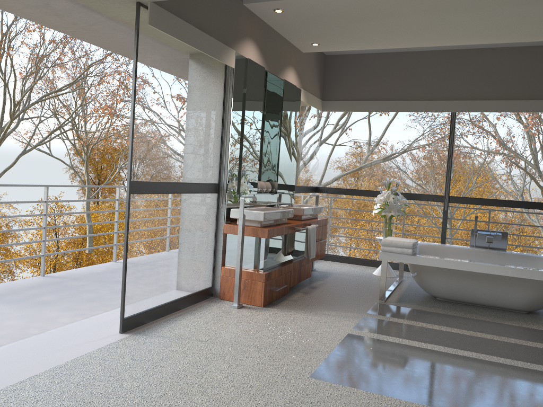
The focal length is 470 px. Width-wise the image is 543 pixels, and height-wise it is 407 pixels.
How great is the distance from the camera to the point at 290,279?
4828 millimetres

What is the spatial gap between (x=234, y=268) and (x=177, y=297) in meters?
2.35

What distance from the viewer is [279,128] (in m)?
5.45

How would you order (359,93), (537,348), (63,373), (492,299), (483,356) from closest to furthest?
(63,373)
(483,356)
(537,348)
(492,299)
(359,93)

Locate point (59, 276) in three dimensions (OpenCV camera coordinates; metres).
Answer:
(-2.21, 0.81, 4.90)

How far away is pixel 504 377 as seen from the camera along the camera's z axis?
2.99m

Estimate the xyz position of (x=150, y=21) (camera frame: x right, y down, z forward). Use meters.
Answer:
(-0.83, -1.22, 3.23)

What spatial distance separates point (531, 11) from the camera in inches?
164

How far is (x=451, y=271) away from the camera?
183 inches

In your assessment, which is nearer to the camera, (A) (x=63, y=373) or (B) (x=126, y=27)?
(A) (x=63, y=373)

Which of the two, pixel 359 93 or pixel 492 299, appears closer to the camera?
pixel 492 299

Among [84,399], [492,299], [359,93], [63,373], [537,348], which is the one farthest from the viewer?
[359,93]

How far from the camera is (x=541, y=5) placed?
4.01 meters

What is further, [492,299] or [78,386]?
[492,299]

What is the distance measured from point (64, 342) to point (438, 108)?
5.22m

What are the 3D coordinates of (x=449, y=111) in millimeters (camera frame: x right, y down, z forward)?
(2337, -1154, 6176)

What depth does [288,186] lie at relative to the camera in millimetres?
5783

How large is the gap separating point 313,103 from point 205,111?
1.78 metres

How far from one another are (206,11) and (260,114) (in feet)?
4.21

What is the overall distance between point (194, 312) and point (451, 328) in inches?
85.3

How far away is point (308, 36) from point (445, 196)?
278 cm

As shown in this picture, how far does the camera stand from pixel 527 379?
2978 mm

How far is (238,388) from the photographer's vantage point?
2.59 metres
